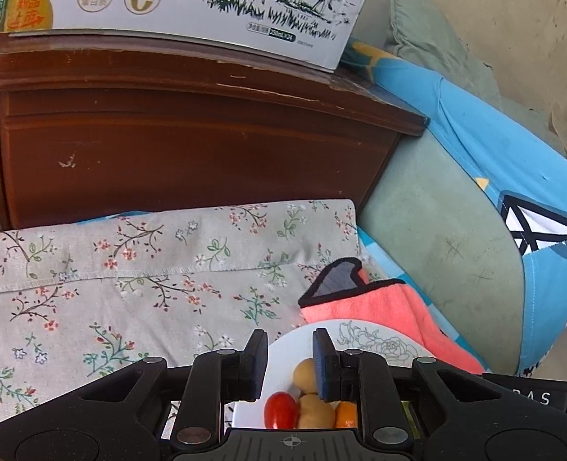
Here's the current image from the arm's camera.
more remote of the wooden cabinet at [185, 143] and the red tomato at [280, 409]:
wooden cabinet
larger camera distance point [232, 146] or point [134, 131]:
point [232, 146]
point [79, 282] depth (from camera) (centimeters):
24.1
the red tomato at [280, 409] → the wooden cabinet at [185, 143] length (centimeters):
22.4
